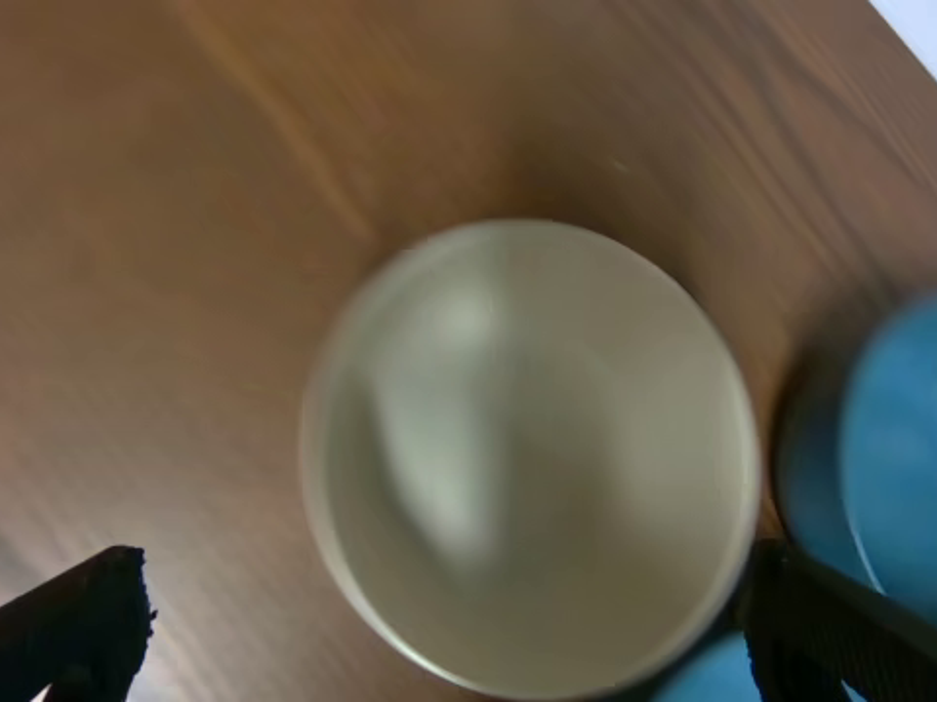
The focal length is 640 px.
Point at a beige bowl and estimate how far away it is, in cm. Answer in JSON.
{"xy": [533, 467], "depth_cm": 29.0}
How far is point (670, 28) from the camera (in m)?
0.352
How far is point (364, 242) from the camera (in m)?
0.292
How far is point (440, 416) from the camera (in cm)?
28.5
